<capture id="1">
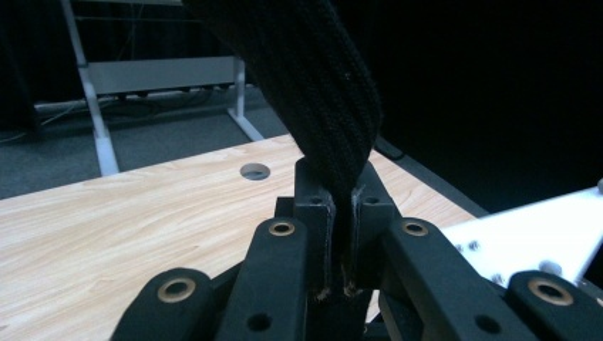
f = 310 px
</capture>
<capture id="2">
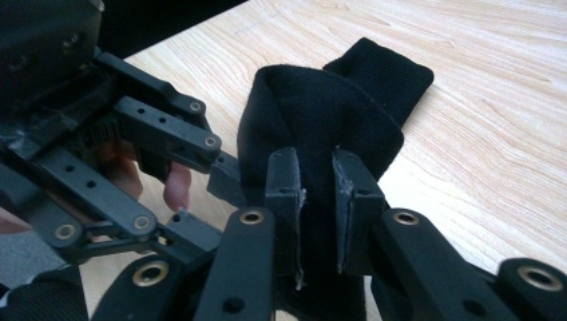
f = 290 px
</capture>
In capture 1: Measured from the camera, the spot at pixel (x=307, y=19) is 6.9 cm away.
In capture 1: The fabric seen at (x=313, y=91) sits 7.8 cm from the camera.
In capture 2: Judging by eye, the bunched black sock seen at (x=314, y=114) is 9.2 cm from the camera.
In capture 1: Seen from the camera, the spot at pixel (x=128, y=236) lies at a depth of 37.1 cm.
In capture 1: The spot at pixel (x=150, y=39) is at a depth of 155.7 cm.
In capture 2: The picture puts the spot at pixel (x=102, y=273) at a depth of 21.3 cm.
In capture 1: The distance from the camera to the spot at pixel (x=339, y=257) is 9.2 cm.
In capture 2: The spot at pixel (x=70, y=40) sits 9.8 cm from the camera.
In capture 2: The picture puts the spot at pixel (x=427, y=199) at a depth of 20.8 cm.
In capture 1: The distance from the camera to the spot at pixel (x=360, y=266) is 8.3 cm.
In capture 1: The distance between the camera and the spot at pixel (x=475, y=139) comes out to 105.8 cm.
